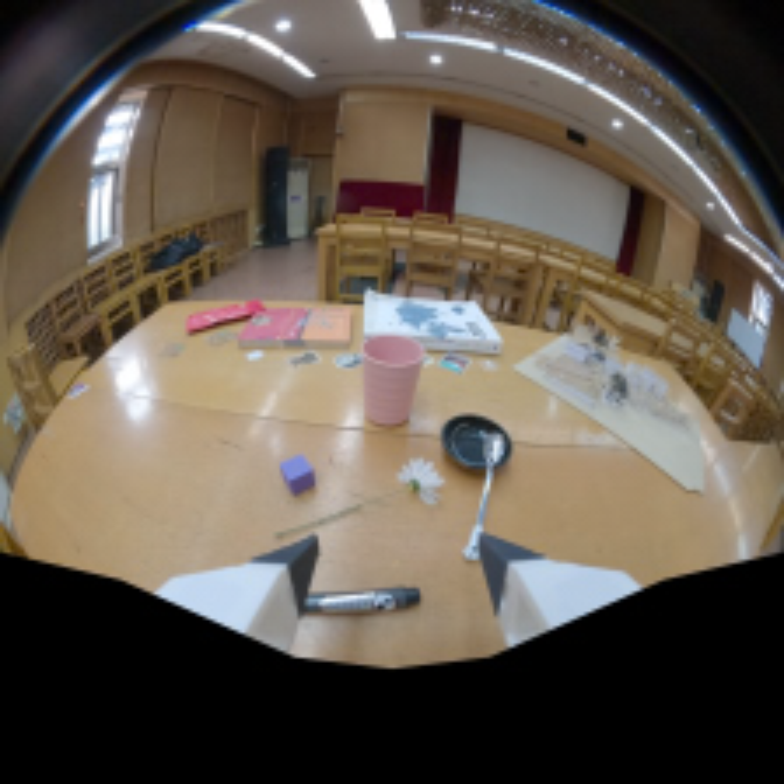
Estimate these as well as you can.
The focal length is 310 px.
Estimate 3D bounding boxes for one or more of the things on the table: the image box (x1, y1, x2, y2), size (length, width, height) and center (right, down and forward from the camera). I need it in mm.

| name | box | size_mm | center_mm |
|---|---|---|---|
| purple cube | [280, 455, 315, 494] | [33, 31, 27] | [-104, 94, 319] |
| white daisy flower | [399, 458, 444, 504] | [52, 29, 27] | [33, 99, 332] |

